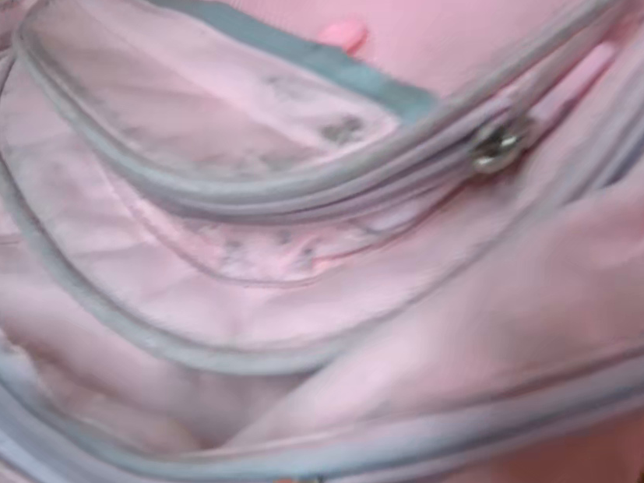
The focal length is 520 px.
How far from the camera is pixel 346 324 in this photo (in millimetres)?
106

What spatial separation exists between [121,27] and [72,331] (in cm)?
11.5

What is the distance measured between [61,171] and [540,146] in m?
0.13

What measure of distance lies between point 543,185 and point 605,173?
0.01 metres

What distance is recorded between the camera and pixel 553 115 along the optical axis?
10.9cm

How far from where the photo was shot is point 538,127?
4.37 inches

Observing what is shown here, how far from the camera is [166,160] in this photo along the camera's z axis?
13.0cm

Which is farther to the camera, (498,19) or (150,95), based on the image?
(150,95)

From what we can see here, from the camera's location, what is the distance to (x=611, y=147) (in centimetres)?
9.9

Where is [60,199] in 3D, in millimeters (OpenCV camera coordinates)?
(-75, -11, 147)

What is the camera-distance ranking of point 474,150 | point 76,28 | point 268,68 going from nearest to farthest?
point 474,150 → point 268,68 → point 76,28

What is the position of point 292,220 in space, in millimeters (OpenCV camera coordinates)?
(-7, -5, 119)

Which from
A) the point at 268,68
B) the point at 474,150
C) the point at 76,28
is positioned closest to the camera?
the point at 474,150

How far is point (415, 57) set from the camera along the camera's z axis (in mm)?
127

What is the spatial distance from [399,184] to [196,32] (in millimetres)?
95

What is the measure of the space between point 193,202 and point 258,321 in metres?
0.03

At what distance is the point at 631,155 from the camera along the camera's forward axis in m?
0.10

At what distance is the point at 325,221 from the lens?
0.387ft

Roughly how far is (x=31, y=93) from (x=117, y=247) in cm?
8.4

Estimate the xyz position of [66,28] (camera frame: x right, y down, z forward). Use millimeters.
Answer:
(-98, -76, 196)

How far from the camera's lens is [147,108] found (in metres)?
0.15

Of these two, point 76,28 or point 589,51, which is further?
point 76,28
